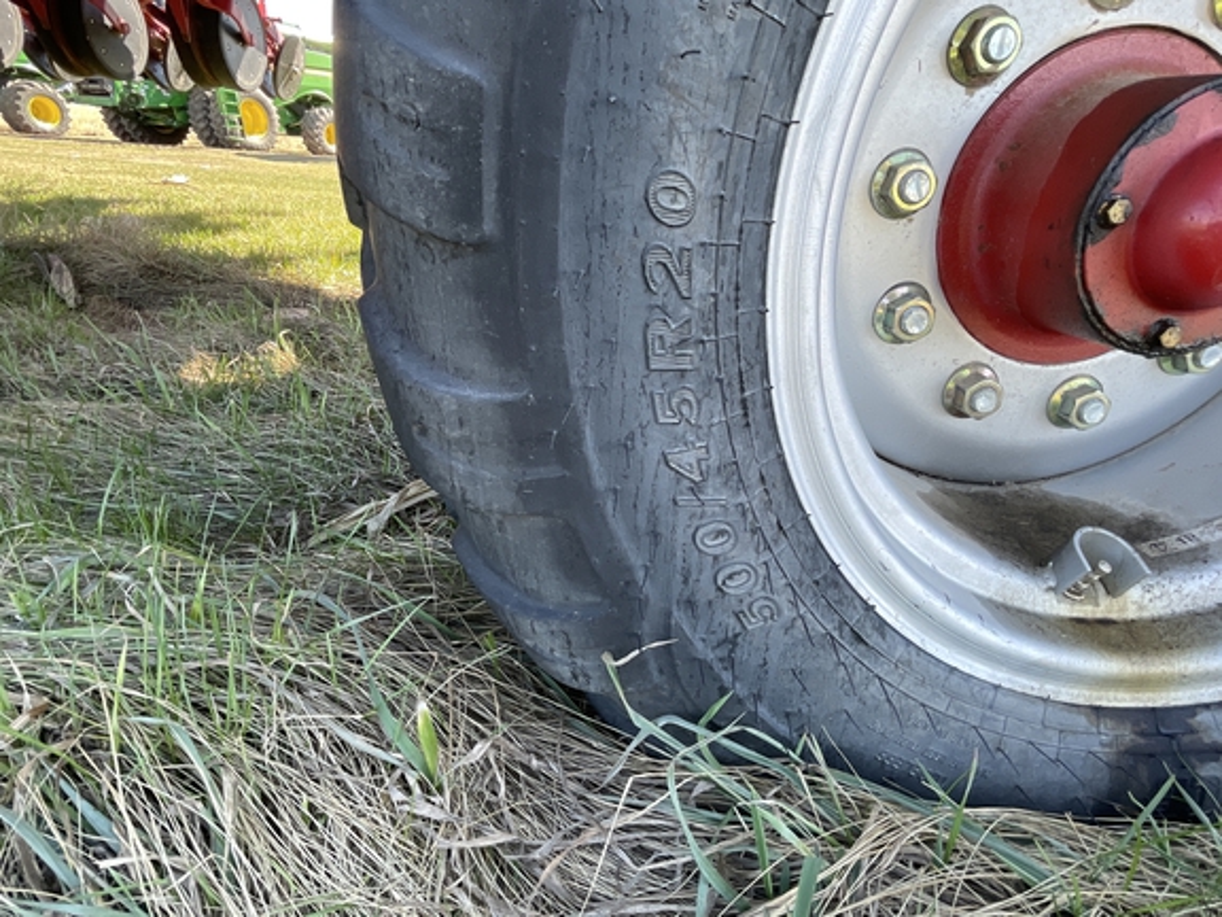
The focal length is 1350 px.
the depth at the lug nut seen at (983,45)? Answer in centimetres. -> 80.3
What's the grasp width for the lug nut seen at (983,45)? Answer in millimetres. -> 50
